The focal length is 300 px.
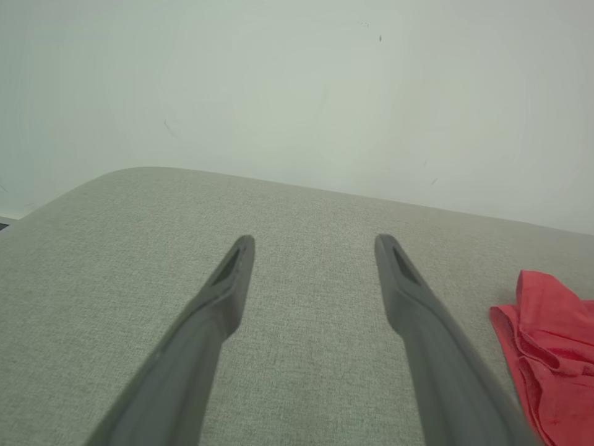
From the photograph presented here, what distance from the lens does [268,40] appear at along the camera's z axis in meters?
0.564

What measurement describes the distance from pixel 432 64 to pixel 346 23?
0.175 m

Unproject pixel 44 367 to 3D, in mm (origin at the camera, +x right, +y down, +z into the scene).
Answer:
(-168, 96, 194)

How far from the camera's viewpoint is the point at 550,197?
2.089 ft

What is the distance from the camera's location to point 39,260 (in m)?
0.280

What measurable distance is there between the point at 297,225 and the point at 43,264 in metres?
0.250

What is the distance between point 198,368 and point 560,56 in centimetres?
75.9

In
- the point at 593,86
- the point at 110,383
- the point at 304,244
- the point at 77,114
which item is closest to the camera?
the point at 110,383

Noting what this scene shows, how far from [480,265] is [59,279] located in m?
0.421

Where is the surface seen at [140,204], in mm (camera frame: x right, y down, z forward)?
(-194, -23, 382)

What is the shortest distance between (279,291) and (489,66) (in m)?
0.584

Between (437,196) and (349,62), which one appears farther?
(437,196)

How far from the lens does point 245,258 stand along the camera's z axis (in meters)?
0.097

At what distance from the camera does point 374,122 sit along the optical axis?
1.994ft

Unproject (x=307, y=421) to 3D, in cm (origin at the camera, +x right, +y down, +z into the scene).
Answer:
(0.6, 12.4, 18.0)

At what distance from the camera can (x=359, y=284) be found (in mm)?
278

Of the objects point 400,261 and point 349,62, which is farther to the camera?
point 349,62

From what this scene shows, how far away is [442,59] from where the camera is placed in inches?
21.49

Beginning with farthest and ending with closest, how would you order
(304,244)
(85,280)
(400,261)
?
(304,244)
(85,280)
(400,261)

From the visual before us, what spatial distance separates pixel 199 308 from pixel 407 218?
39.3 centimetres

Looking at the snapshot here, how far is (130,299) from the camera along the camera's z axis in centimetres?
24.4

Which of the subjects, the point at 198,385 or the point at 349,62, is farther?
the point at 349,62

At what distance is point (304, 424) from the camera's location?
0.178 meters
